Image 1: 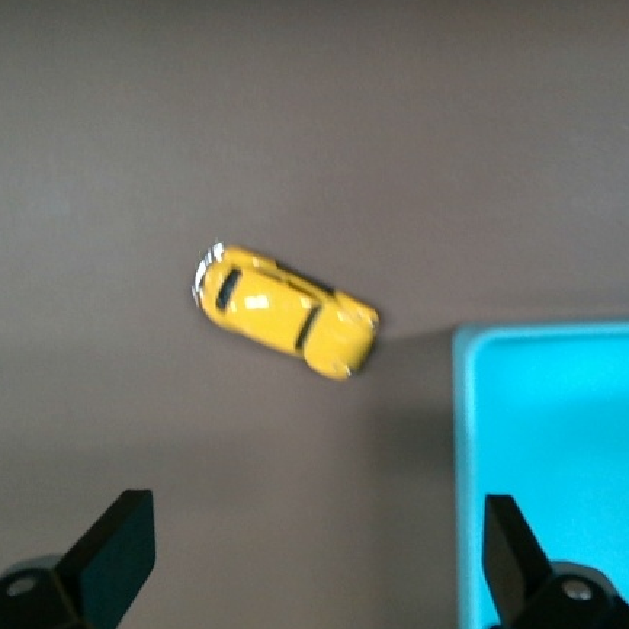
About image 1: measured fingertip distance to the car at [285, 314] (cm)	16.3
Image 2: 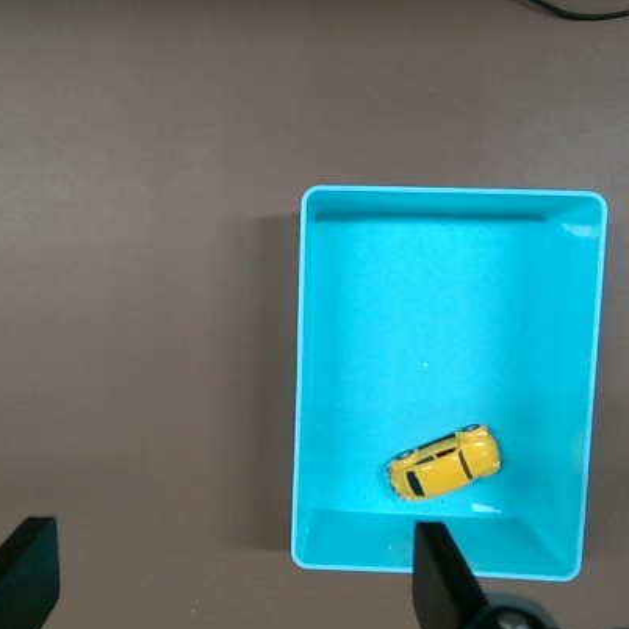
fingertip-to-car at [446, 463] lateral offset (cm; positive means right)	+16.8
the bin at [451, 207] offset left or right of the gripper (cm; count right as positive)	+16.8
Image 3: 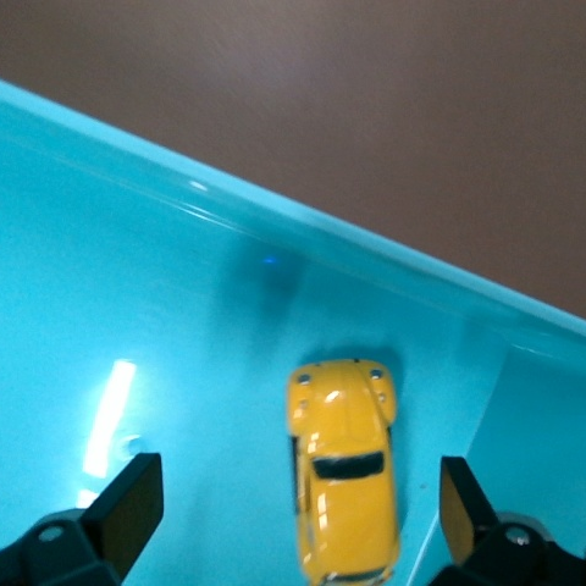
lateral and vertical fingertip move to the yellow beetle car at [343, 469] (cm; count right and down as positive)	(+1.4, +1.9)
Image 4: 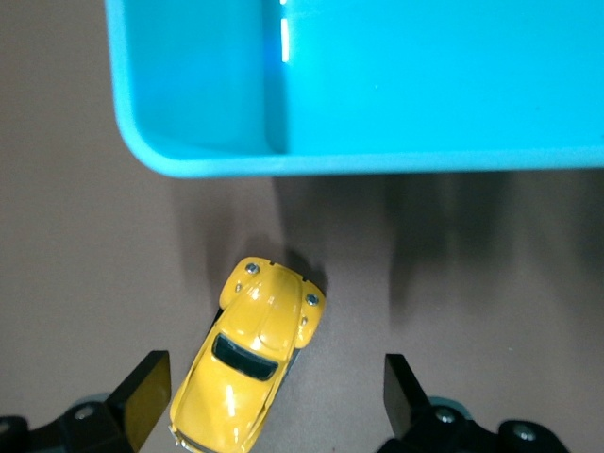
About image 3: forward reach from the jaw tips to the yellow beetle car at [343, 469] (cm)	3.6
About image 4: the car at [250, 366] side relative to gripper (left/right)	left
